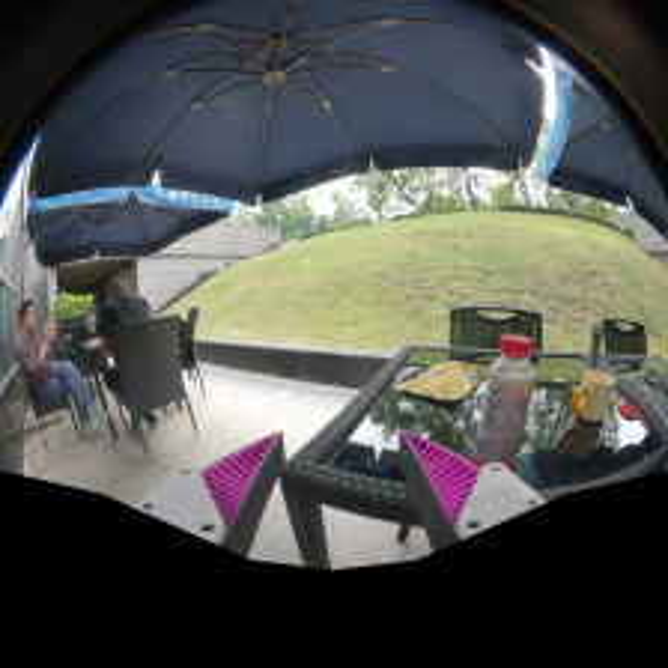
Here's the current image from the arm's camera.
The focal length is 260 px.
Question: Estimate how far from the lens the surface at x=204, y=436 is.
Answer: roughly 155.0cm

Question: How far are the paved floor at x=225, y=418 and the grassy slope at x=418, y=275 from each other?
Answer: roughly 334.5cm

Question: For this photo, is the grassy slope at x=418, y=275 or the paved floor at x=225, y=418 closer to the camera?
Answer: the paved floor

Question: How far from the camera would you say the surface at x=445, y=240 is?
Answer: roughly 427.9cm

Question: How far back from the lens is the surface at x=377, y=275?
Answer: roughly 422.3cm

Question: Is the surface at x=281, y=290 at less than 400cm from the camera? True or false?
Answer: false

